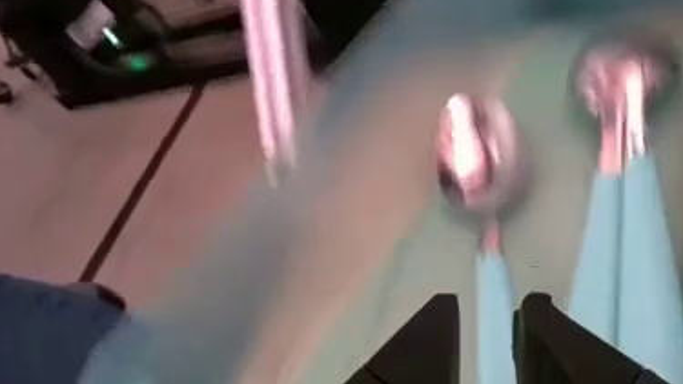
Prompt: Does point (71, 317) or point (618, 131) sit farther from the camera?
Response: Point (71, 317).

Prompt: Need depth of point (401, 28) from the camera. Give it in inches. A rough figure will do.
Response: 10 inches.

Prompt: I'm trying to tell which is farther from the camera, point (385, 297) or point (73, 126).
Response: Point (73, 126).

Prompt: Which is closest to the camera between point (197, 206) and point (499, 206)?
Response: Point (499, 206).

Prompt: Please compute the straight-line distance between point (73, 126) and point (385, 297). Give it in inches. A rough figure will do.
Response: 105 inches.

